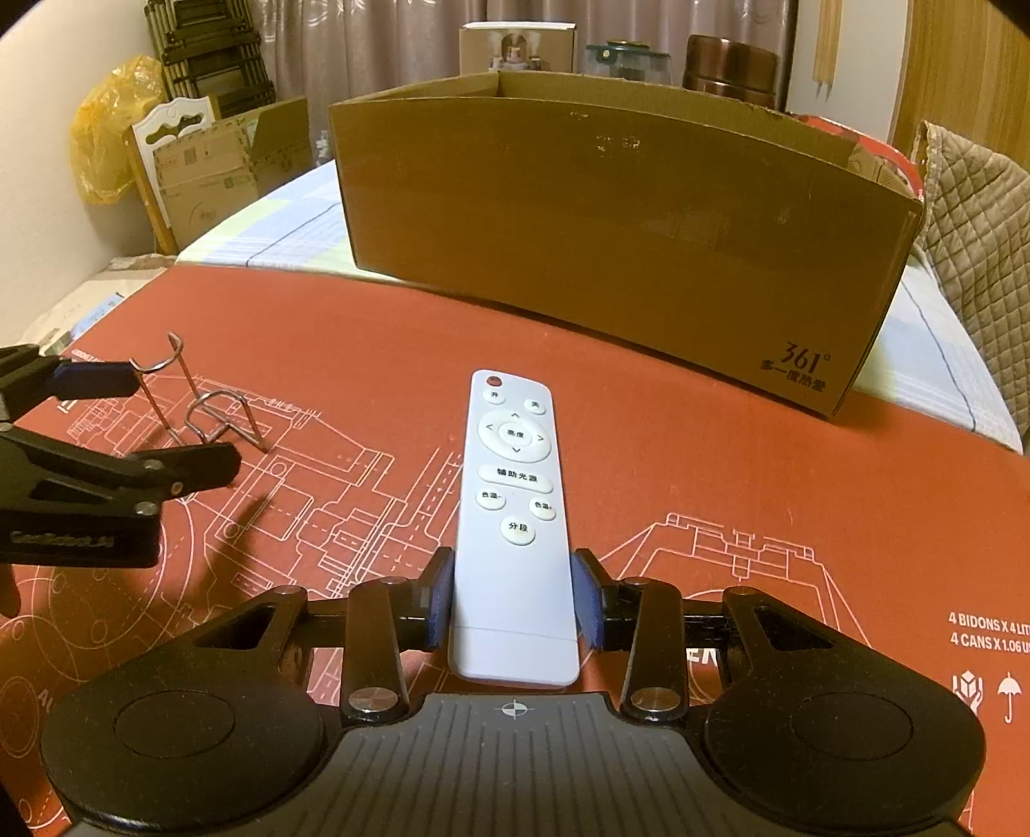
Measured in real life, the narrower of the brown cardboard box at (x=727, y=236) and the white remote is the white remote.
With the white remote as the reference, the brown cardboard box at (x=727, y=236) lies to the right in the picture.
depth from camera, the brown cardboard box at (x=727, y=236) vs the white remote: farther
